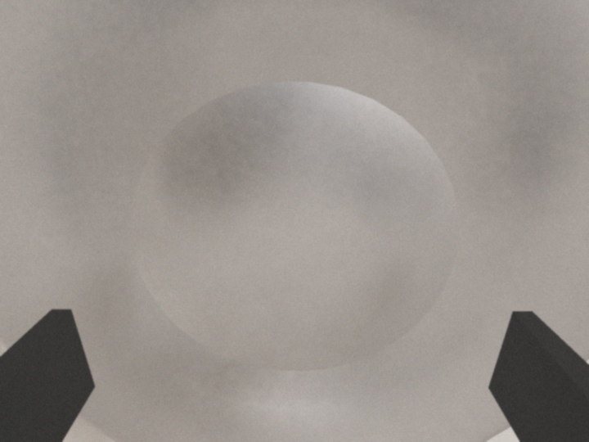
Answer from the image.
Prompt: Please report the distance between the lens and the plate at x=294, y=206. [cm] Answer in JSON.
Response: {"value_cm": 11.7}

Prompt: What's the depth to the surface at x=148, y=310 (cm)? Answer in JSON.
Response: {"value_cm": 13.5}

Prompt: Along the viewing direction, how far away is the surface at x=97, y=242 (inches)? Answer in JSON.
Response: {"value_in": 4.7}

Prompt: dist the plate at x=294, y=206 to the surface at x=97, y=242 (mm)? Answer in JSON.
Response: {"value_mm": 66}

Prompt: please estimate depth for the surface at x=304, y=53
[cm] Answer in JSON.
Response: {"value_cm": 9.5}

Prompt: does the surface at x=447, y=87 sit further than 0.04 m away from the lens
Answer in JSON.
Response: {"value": true}

